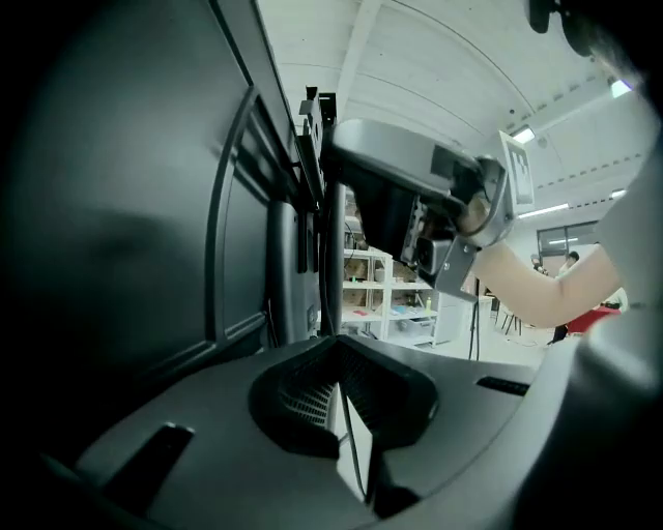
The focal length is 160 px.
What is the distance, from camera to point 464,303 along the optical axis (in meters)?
2.396

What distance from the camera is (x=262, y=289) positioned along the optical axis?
23.2 centimetres

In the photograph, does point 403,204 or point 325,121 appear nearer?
point 403,204

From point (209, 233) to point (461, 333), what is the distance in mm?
3750

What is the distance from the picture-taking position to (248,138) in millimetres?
162

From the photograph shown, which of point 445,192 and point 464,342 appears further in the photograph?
point 464,342

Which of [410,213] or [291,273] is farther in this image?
[291,273]

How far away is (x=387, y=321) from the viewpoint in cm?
197.3

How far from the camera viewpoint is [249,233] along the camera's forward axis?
194 millimetres

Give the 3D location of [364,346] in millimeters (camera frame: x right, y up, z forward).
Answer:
(19, -52, 90)

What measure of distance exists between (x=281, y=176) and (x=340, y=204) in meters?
0.148

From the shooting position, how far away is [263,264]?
240 mm

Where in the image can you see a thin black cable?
(350, 435)

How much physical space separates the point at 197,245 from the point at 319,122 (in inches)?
11.06

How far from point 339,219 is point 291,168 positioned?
194mm

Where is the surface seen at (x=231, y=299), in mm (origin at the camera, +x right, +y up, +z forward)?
(-111, -41, 152)

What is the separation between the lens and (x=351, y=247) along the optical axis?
6.587 feet

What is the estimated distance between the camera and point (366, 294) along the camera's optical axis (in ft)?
8.527
